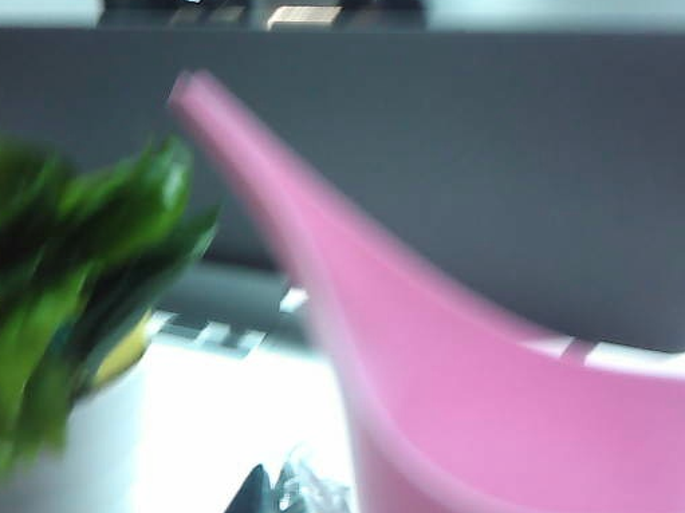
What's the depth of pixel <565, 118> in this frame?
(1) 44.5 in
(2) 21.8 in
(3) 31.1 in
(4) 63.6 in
(2)
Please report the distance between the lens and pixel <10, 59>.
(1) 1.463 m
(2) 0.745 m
(2)
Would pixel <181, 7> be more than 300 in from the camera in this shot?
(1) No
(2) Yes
(1)
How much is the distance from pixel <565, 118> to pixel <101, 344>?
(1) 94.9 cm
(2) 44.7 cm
(2)
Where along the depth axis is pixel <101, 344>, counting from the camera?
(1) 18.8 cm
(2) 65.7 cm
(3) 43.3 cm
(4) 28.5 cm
(4)
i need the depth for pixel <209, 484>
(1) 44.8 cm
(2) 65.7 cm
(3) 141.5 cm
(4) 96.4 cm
(1)
